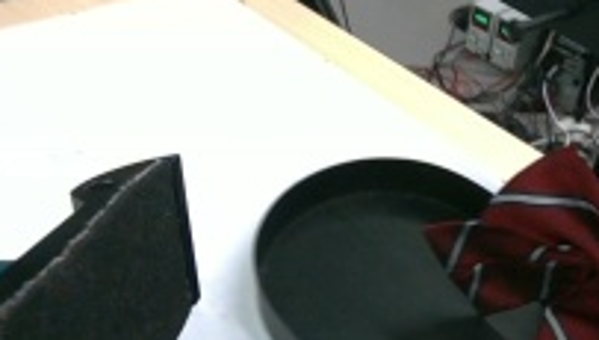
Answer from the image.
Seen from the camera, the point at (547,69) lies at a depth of 159 cm.
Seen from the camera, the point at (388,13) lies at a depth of 204 cm.
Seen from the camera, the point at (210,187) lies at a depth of 44 cm.
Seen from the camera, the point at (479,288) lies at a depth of 34 cm.
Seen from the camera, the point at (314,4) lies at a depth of 152 cm.
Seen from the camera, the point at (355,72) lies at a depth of 57 cm.
